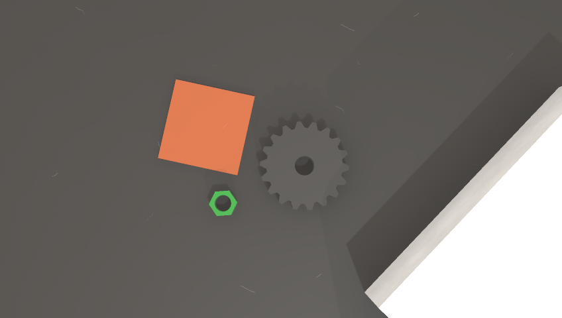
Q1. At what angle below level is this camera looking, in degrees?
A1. 87

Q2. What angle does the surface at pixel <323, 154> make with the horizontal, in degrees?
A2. 0

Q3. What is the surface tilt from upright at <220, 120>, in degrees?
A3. 90

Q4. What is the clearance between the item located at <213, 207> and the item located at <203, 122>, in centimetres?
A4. 1.1

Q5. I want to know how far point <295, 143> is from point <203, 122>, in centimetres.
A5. 6.4

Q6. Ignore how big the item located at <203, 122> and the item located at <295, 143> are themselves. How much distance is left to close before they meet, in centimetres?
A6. 1.3

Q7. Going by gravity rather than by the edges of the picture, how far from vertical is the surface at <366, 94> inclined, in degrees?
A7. 90

